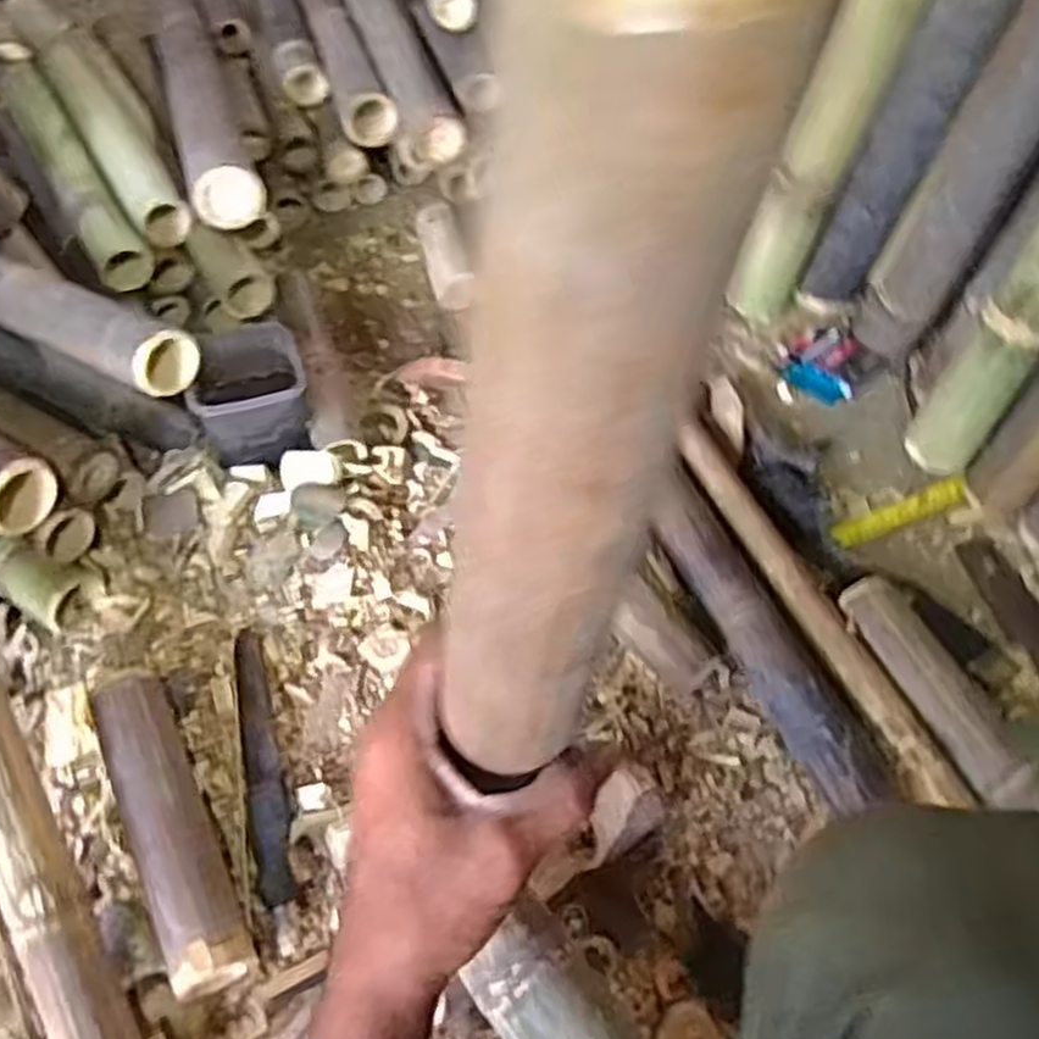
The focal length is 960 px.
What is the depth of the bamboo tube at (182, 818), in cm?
76.2
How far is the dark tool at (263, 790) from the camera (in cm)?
81.1
